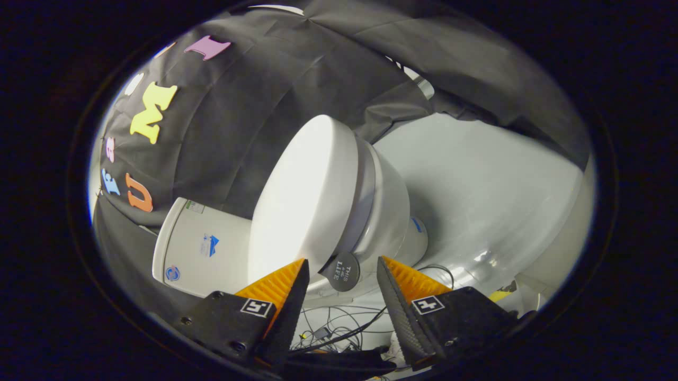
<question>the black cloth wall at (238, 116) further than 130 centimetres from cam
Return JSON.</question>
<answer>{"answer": false}</answer>
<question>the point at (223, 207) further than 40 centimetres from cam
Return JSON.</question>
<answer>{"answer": true}</answer>
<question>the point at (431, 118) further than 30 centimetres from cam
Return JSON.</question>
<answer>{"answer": true}</answer>
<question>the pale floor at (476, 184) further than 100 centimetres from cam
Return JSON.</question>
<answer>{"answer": false}</answer>
